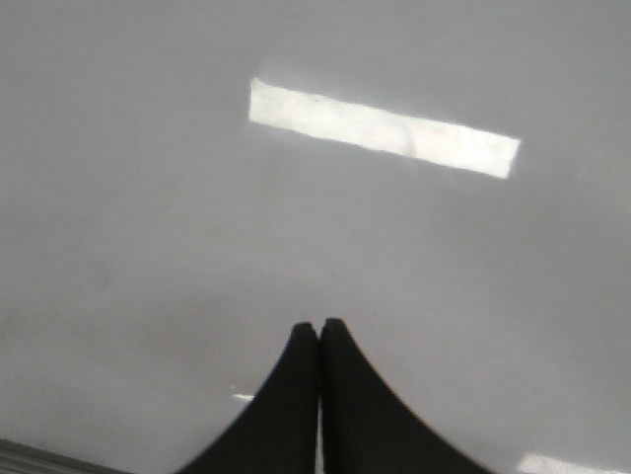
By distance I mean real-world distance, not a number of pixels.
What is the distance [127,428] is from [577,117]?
0.225 m

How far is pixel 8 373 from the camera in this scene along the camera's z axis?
176 millimetres

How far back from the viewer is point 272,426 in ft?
0.236

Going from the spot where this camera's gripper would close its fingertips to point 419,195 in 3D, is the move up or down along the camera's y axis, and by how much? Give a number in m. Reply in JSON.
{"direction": "up", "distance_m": 0.045}

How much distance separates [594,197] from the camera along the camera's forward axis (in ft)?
0.680

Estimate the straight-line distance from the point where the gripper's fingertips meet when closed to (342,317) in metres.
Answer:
0.070

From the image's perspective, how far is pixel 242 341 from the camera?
183 mm

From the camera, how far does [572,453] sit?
0.176 metres

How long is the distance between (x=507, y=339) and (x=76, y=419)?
161mm

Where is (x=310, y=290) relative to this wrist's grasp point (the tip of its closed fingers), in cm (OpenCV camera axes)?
(-0.4, -0.7, 7.2)

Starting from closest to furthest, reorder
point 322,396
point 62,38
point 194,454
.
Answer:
point 322,396
point 194,454
point 62,38

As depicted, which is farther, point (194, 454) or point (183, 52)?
point (183, 52)

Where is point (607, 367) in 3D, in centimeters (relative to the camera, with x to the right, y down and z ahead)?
(11.0, 5.4, 18.5)

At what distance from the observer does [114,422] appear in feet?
0.568

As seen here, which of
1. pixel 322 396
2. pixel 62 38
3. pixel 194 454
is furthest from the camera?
pixel 62 38

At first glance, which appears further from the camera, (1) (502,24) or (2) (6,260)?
(1) (502,24)

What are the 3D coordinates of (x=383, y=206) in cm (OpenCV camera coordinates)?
(2.6, -0.8, 20.0)

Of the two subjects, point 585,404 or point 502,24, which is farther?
point 502,24

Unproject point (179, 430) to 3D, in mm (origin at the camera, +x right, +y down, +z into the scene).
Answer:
(-50, 72, 174)

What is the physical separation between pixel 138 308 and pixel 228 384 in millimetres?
45

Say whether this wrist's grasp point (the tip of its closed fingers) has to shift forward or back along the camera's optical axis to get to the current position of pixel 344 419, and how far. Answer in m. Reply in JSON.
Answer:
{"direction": "back", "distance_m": 0.044}

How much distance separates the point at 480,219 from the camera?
0.663 ft

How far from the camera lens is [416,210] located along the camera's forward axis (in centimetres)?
20.1

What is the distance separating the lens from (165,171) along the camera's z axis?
0.199 meters

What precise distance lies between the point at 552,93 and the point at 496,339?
0.116 m

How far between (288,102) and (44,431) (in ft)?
0.512

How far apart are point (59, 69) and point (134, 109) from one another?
38mm
